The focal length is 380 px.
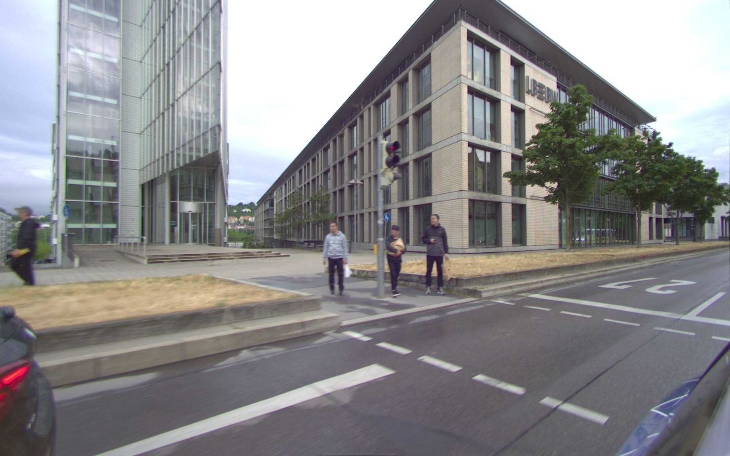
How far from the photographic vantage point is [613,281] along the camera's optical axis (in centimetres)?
1134

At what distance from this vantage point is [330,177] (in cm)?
5602

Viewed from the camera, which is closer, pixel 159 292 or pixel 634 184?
pixel 159 292

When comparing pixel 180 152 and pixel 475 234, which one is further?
pixel 180 152

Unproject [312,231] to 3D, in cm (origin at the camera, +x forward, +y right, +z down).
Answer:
(6902, -871, 137)

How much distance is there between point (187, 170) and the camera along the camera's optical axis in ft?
114

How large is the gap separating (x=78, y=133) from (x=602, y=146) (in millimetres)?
44886

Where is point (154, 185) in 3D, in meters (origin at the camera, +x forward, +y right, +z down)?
(38.74, -21.14, -3.74)

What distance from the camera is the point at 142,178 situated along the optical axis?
38354mm

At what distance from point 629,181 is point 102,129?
166 ft

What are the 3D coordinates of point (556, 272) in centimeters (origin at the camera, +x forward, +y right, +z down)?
(1188, 620, 147)

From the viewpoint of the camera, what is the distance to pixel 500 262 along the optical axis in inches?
493

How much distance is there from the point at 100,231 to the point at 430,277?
3468cm

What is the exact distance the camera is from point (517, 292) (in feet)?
30.3

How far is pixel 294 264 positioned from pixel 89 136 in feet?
108

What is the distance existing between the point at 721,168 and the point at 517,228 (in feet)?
87.8

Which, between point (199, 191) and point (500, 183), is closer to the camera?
point (500, 183)

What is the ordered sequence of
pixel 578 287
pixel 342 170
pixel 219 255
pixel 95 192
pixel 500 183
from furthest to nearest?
pixel 342 170 > pixel 95 192 > pixel 500 183 > pixel 219 255 > pixel 578 287

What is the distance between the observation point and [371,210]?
1570 inches

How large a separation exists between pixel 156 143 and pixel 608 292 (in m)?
35.5

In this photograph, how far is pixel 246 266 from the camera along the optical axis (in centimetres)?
1594

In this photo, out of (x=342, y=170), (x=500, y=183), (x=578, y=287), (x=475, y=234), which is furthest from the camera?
(x=342, y=170)

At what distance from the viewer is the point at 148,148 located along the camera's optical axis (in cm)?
3986
